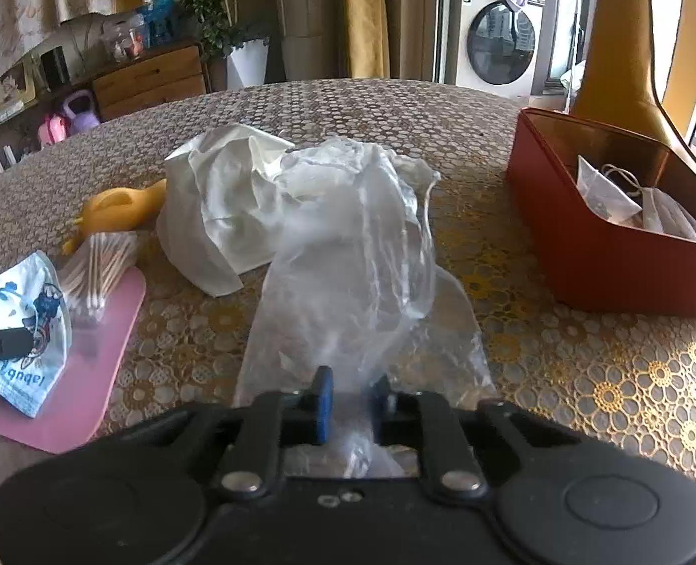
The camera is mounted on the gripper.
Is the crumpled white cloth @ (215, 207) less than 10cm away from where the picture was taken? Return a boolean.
false

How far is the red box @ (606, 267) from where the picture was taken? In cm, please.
16.9

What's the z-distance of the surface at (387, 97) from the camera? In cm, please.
46.9

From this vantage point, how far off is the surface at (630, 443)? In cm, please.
13.7

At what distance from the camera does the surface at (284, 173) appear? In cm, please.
23.5

